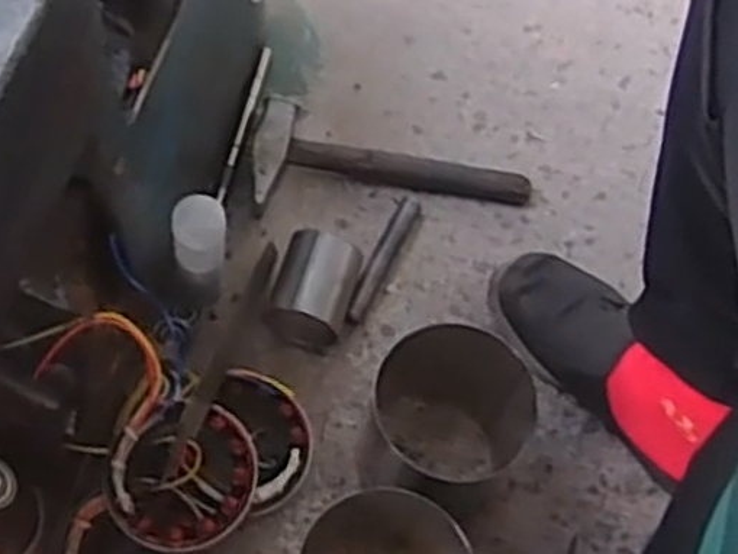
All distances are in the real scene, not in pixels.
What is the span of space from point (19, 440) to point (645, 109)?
708 mm

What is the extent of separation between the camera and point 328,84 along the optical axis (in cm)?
103.8

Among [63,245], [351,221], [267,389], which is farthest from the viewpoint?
[351,221]

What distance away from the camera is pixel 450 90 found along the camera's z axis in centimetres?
105.5

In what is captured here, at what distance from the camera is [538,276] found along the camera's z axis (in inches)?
35.61

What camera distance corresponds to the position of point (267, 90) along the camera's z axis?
3.336ft

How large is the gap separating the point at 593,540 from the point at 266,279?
14.56 inches

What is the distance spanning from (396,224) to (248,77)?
22.0 cm

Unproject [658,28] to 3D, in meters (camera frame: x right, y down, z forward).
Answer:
(0.321, -0.276, 1.111)

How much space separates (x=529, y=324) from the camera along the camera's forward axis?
88.2 centimetres

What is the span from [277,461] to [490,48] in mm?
523

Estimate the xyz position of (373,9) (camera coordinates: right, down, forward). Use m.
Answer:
(0.005, -0.296, 1.096)

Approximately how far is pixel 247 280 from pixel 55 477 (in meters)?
0.256

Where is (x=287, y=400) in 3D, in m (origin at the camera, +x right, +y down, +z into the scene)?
(-0.068, 0.104, 0.830)

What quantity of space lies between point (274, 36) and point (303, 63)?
45mm

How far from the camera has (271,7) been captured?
1.077 meters

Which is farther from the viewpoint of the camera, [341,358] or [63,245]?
[341,358]

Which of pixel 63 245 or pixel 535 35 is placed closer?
pixel 63 245

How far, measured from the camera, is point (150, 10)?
0.755 m

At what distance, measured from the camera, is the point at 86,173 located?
2.475 ft

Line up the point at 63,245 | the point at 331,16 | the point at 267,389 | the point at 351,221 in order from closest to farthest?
1. the point at 63,245
2. the point at 267,389
3. the point at 351,221
4. the point at 331,16

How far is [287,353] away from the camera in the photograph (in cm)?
89.3

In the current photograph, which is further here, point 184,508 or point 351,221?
point 351,221
